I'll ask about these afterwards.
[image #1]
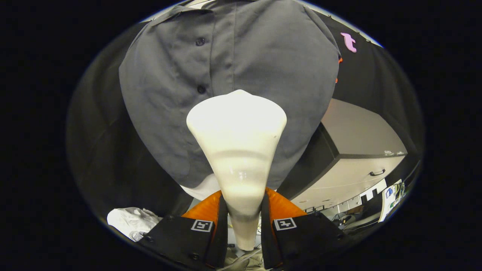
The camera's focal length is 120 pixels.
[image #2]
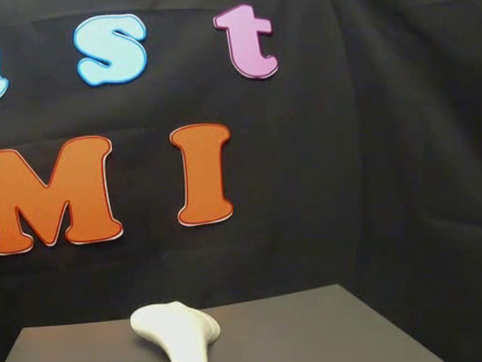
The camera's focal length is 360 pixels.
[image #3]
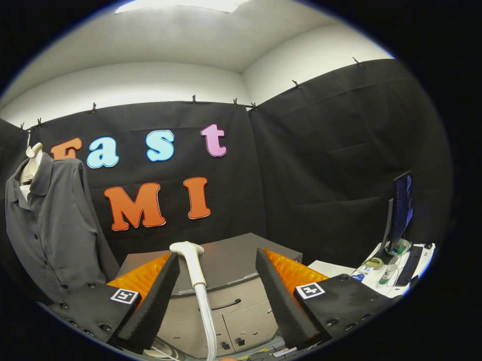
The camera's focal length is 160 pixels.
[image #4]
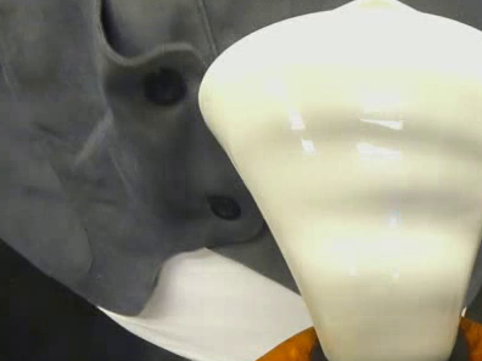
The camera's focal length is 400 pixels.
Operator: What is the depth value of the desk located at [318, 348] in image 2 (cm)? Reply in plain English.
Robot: Roughly 39.9 cm.
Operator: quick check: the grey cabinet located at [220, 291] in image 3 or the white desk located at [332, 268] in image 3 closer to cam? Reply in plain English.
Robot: The grey cabinet is in front.
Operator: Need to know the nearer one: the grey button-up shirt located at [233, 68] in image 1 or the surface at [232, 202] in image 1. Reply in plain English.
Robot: The closer one is the surface at [232, 202] in image 1.
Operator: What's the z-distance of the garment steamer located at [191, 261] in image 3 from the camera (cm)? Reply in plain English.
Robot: Depth: 38.5 cm.
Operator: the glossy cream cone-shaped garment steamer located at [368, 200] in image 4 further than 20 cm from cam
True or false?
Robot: False.
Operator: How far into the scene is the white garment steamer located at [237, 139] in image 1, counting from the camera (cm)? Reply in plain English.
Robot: 11.4 cm.
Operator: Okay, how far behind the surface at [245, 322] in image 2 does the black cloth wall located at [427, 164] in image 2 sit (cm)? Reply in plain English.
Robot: by 48.9 cm
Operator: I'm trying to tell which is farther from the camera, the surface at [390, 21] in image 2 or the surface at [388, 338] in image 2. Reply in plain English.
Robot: The surface at [390, 21] in image 2.
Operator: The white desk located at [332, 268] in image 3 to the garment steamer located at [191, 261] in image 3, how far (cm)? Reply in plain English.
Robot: The distance is about 59.4 cm.
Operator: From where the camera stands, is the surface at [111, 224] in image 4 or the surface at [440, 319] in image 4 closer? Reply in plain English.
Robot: the surface at [440, 319] in image 4
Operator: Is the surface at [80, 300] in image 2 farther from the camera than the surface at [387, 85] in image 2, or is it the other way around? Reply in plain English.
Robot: The surface at [387, 85] in image 2, by depth.
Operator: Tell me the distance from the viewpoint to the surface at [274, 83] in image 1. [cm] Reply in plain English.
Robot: Depth: 16.1 cm.
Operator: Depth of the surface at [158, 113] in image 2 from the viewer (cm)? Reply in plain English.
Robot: 94.4 cm from the camera.
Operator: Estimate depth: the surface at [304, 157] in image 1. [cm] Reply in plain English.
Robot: It's about 28.2 cm away.
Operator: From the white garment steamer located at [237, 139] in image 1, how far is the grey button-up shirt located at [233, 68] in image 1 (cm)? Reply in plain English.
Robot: Straight line: 12.3 cm.
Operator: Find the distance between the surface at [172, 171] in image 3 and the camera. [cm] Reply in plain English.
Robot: I'd estimate 102.2 cm.
